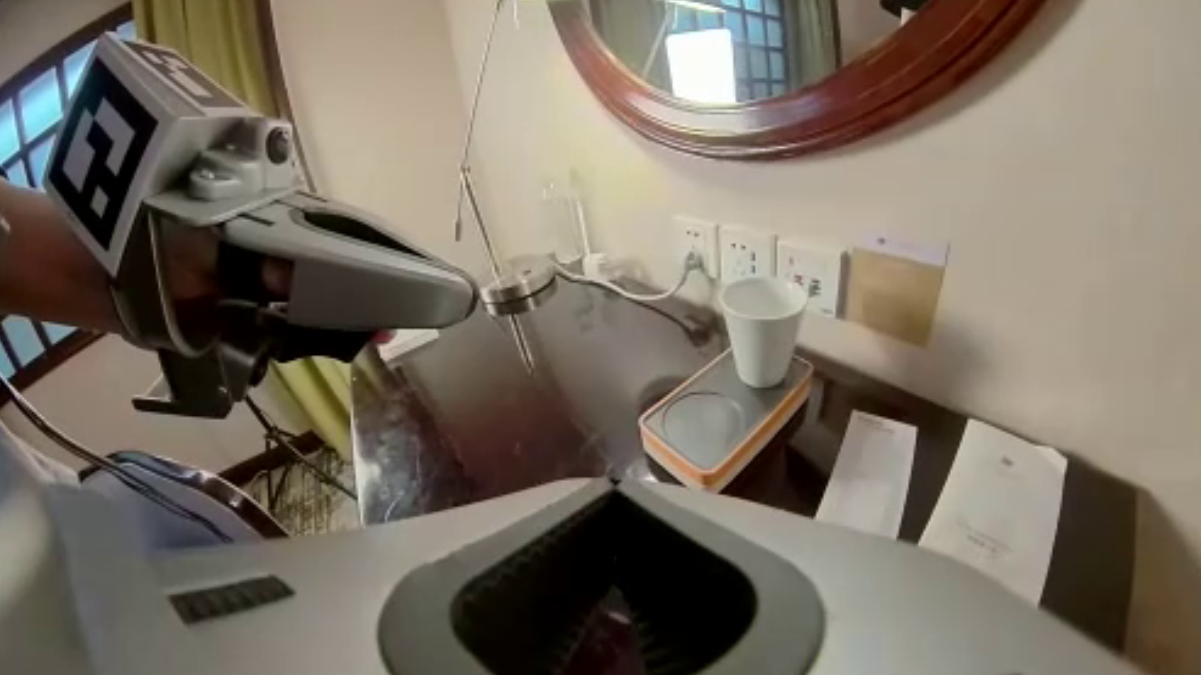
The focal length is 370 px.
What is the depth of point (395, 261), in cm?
13.5
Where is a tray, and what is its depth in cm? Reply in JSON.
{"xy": [717, 417], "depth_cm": 33.7}
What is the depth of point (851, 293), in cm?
38.3
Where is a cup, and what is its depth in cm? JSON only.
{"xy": [763, 330], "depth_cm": 31.1}
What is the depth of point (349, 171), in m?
1.046
